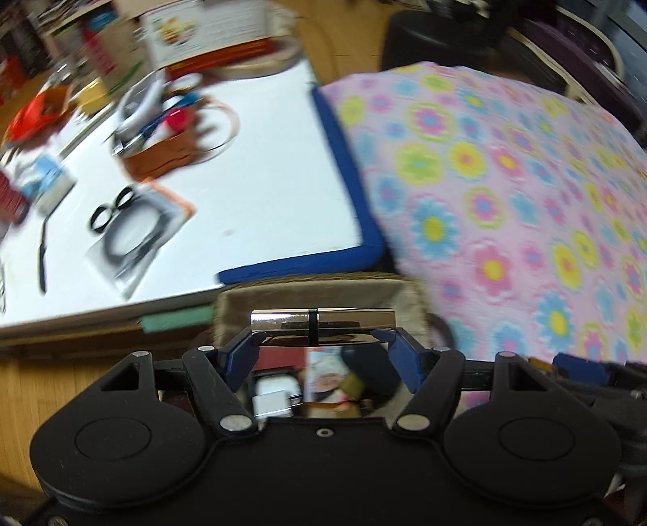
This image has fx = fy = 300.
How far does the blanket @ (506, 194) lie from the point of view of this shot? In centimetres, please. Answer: Roughly 32.3 cm.
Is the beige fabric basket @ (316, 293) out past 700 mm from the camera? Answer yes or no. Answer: No.
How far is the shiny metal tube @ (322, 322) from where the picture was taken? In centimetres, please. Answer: Roughly 13.6 cm.
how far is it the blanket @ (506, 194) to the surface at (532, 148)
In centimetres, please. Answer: Roughly 15.7 cm.
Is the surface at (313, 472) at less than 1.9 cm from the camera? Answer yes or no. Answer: No.
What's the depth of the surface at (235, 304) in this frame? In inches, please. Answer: Roughly 13.0 in.
